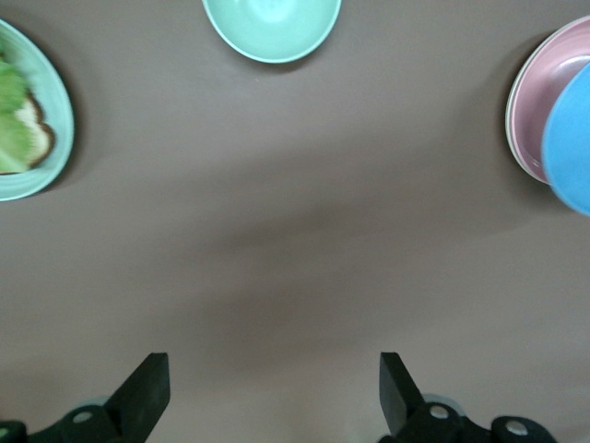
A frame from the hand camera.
depth of the pink plate at (535, 101)
0.432 m.
depth of the surface at (356, 421)
0.587 m.
depth of the green bowl at (272, 27)
0.383 m.
